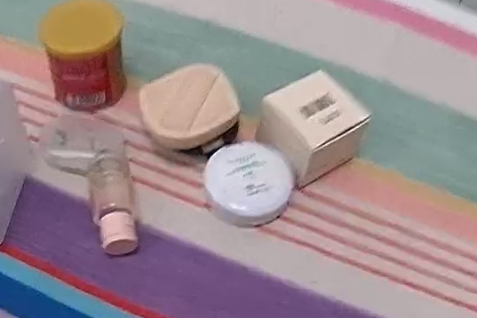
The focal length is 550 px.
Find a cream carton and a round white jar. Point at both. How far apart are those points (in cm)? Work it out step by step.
Cream carton: at (314, 125), depth ≈ 33.3 cm
Round white jar: at (250, 186), depth ≈ 34.0 cm
Difference in the image plane ≈ 5.4 cm
Depth difference = 34.0 − 33.3 = 0.7 cm
Straight-line distance = √(difference in the image plane² + depth difference²) = √(5.4² + 0.7²) = 5.4 cm
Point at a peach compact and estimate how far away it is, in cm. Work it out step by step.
Location: (192, 115)
Edge pixels: (146, 132), (234, 90)
Span in pixels = √((234 − 146)² + (132 − 90)²) = 98 px
Real span ≈ 6.5 cm
Distance = focal length × real span / span in pixels = 550 × 6.5 / 98 = 36.5 cm
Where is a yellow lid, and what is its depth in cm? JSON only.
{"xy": [81, 46], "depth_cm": 33.5}
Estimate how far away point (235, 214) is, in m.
0.332
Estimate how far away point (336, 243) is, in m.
0.341
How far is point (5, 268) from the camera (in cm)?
31.4
